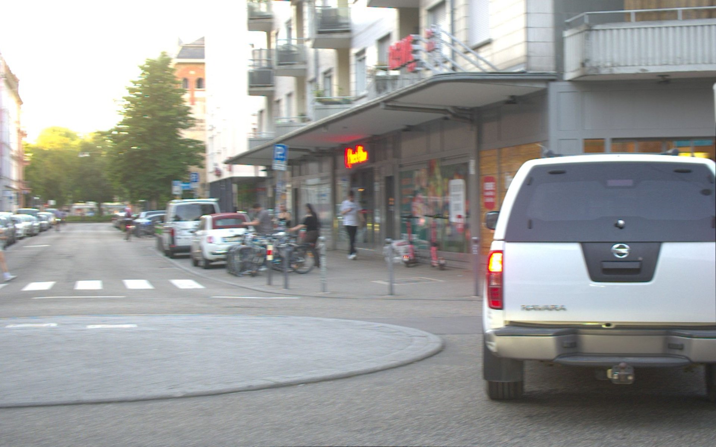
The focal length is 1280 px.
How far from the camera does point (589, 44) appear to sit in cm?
2178

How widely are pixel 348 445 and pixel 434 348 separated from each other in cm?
442

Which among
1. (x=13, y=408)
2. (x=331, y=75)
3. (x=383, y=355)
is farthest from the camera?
(x=331, y=75)

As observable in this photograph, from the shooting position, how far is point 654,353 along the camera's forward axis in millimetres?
7944

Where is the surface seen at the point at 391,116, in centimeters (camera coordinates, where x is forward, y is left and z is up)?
(2996, -84, 239)

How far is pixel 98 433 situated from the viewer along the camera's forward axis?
320 inches

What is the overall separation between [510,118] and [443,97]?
1377 mm

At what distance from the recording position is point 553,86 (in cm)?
2244

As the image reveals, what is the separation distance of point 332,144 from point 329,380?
1247 inches

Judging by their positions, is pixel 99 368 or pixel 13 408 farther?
pixel 99 368

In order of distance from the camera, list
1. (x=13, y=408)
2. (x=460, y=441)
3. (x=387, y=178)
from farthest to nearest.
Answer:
(x=387, y=178), (x=13, y=408), (x=460, y=441)

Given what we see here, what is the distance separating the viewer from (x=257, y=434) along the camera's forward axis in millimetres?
8048

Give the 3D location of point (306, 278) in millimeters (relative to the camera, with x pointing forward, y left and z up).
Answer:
(26915, 1035, -1244)

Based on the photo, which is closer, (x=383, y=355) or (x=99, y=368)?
(x=99, y=368)

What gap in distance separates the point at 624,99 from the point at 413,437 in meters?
15.0

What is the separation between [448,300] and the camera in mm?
20206

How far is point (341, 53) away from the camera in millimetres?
40104

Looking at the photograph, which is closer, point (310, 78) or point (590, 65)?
point (590, 65)

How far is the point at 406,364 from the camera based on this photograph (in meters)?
11.1

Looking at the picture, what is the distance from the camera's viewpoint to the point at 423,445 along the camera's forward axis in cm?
773

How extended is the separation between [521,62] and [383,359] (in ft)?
41.7

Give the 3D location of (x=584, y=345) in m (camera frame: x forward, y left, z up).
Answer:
(8.00, -1.43, -0.79)

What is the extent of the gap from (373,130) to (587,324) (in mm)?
26766
